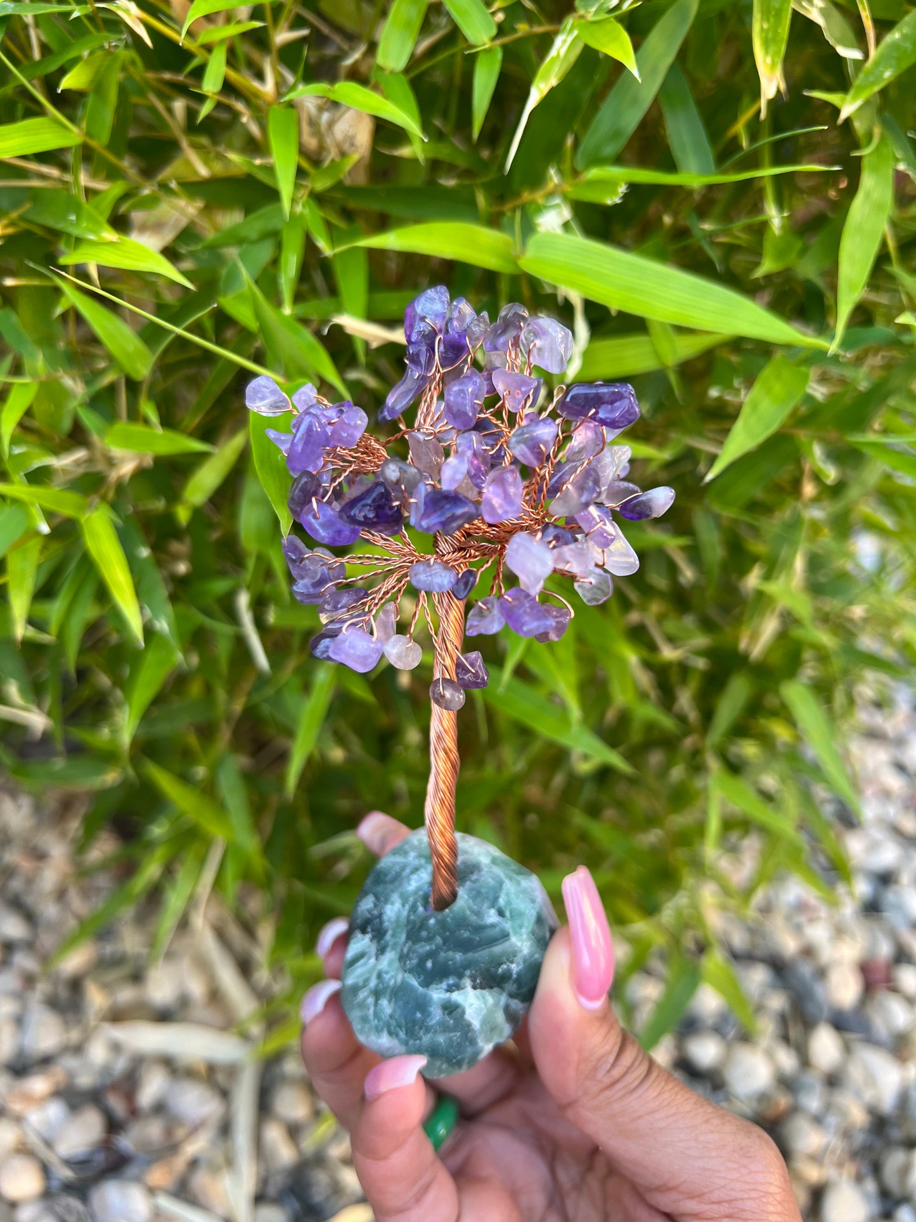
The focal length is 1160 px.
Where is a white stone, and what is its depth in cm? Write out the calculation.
Position in the image: (875, 1077)
Edges: (860, 1044), (890, 1112)
Size in the image = sqrt((890 - 860)^2 + (1112 - 1044)^2) = 74 px
Real size: about 2.9 cm
Depth = focal length * real size / size in the image = 1160 * 2.9 / 74 = 45.5 cm
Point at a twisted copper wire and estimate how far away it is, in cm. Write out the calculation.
Position in the image: (446, 761)
Edges: (442, 908), (446, 597)
Size in the image = sqrt((446 - 442)^2 + (908 - 597)^2) = 311 px
Real size: about 6.3 cm
Depth = focal length * real size / size in the image = 1160 * 6.3 / 311 = 23.5 cm
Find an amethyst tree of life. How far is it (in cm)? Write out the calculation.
Position in the image: (485, 548)
Edges: (430, 1073), (466, 303)
Size in the image = sqrt((466 - 430)^2 + (1073 - 303)^2) = 771 px
Real size: about 13.7 cm
Depth = focal length * real size / size in the image = 1160 * 13.7 / 771 = 20.6 cm
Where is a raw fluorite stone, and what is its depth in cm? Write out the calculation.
Position in the image: (444, 955)
Edges: (392, 1056), (495, 848)
Size in the image = sqrt((495 - 392)^2 + (1056 - 848)^2) = 232 px
Real size: about 5.0 cm
Depth = focal length * real size / size in the image = 1160 * 5.0 / 232 = 25.0 cm
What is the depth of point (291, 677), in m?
0.36
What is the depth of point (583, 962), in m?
0.24
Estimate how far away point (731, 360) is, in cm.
31.3
